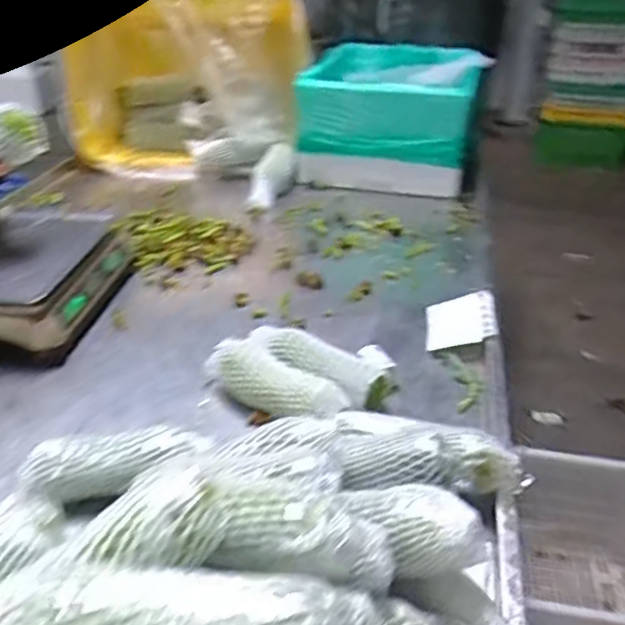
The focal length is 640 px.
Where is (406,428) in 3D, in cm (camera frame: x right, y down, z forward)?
(11.2, 13.8, 76.2)

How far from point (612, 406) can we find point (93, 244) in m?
1.656

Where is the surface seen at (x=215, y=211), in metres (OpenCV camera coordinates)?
(-0.246, -0.254, 1.617)

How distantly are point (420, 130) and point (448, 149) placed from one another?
7.8 cm

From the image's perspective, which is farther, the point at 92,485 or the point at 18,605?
the point at 92,485

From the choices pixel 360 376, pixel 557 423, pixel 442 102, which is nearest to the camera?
pixel 360 376

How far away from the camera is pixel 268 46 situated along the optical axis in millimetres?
1548

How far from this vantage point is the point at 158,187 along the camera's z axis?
5.351 ft

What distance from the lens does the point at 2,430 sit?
851 mm

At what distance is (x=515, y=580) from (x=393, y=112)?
112.2 centimetres

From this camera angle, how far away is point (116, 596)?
37.0cm

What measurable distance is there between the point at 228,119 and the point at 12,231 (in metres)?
0.696

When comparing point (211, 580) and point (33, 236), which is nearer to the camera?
point (211, 580)

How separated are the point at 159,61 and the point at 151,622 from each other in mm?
1540

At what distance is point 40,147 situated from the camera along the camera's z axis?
989mm

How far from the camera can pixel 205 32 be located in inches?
61.54

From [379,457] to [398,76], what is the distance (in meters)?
1.165

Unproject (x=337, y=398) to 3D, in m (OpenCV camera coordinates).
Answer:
(0.034, 0.114, 0.845)

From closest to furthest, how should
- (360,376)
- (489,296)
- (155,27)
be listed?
(360,376)
(489,296)
(155,27)

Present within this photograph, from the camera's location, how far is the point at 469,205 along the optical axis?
1.454m

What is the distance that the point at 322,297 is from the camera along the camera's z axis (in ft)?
3.748

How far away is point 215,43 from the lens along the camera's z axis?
1.495 metres

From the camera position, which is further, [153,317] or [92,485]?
[153,317]
